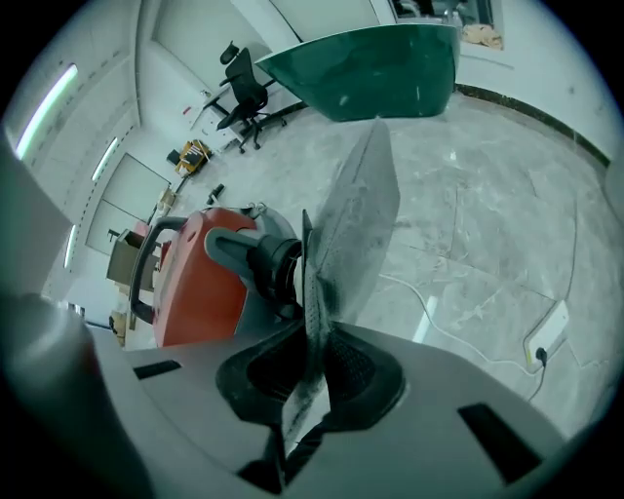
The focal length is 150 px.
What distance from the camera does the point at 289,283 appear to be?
0.388 ft

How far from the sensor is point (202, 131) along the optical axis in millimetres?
1586

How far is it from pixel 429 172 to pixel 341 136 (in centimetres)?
58.1

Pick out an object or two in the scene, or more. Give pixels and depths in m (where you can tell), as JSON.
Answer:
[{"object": "white power adapter", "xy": [546, 335]}, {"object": "flat grey dust bag", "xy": [356, 225]}, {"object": "black round collar", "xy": [258, 262], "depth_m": 0.119}, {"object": "red vacuum cleaner", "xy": [200, 284], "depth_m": 0.103}]

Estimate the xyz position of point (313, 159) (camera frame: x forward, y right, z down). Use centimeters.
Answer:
(80.5, 0.7, -54.0)

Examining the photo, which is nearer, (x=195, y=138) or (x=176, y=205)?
(x=195, y=138)

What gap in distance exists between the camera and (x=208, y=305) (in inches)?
4.21

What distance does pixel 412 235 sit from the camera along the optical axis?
0.423 metres

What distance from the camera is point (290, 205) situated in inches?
29.18

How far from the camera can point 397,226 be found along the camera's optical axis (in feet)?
1.502

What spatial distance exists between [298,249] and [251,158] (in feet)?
5.367

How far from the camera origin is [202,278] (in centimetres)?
10.5

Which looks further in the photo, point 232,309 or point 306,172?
point 306,172

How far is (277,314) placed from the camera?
0.159m

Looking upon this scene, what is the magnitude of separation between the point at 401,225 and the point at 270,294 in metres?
0.486

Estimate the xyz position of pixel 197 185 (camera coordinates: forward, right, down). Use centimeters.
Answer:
(227.0, -218.7, -121.6)

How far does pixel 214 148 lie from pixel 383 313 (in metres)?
3.228

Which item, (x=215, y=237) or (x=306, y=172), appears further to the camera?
(x=306, y=172)
